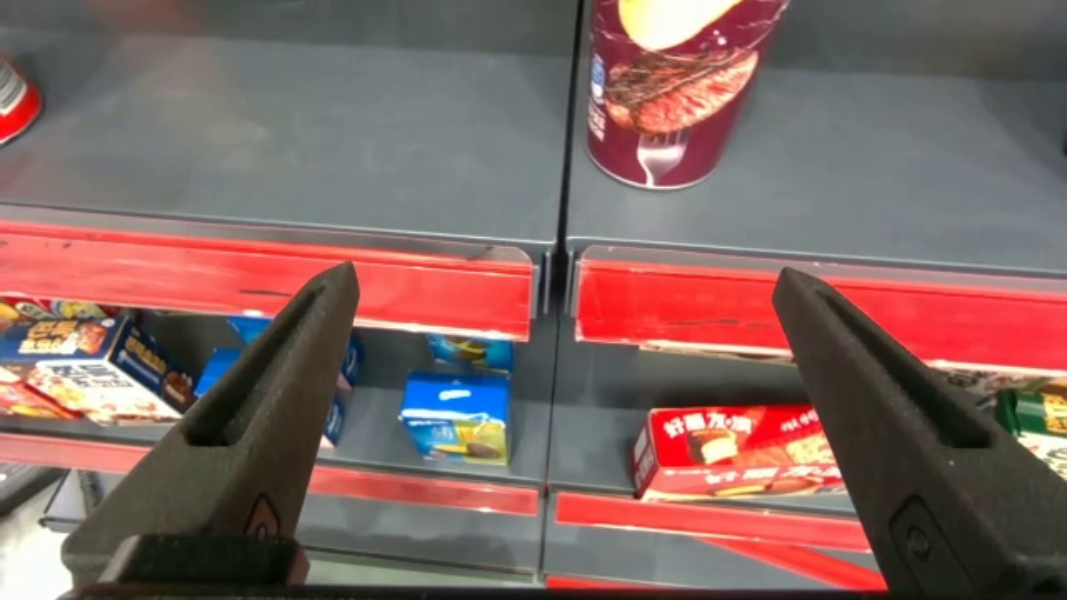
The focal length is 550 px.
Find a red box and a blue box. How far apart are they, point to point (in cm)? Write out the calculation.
Red box: at (744, 450), depth ≈ 47.1 cm
Blue box: at (459, 415), depth ≈ 48.0 cm
Difference across the image ≈ 25.0 cm
Depth difference = 48.0 − 47.1 = 0.9 cm
Distance = √(difference across the image² + depth difference²) = √(25.0² + 0.9²) = 25.0 cm
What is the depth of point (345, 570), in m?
0.798
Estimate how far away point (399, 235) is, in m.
0.239
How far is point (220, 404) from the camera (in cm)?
8.1
